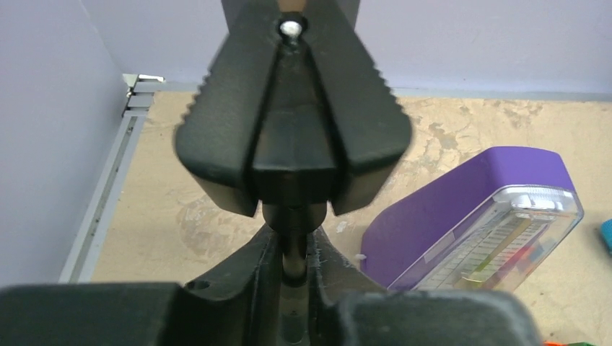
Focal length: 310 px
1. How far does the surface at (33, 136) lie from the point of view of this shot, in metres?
0.302 m or so.
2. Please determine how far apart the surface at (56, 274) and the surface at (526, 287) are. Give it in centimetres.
Roughly 49.0 cm.
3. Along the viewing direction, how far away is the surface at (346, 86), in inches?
2.8 in or so.
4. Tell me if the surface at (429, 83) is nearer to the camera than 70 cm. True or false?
True.
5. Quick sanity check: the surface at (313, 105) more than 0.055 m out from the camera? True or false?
True.
